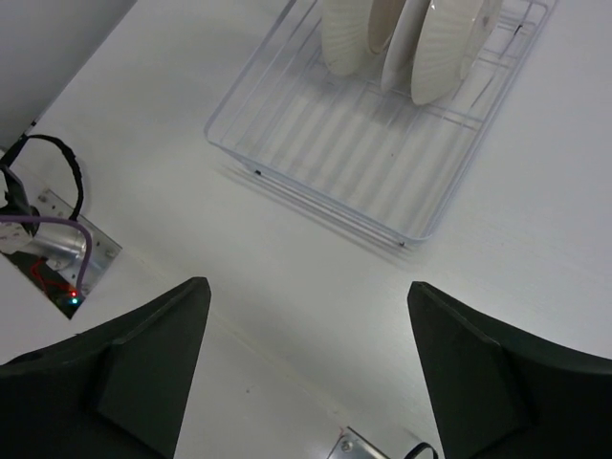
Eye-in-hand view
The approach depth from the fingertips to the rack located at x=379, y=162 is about 0.34 m.
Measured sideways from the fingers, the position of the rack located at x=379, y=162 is 0.10 m right.
